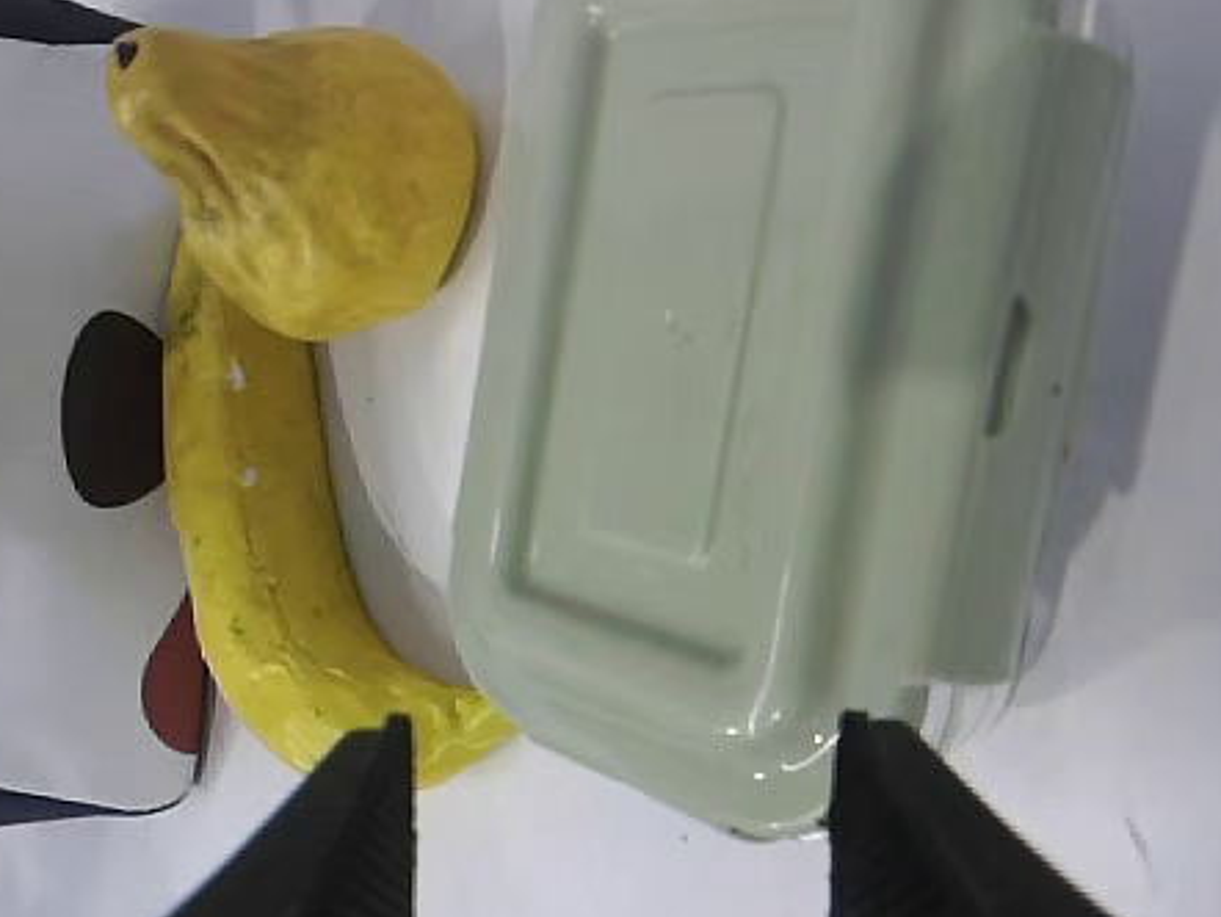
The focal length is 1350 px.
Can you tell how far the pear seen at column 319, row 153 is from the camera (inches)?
12 in

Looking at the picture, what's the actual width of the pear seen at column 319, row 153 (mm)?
67 mm

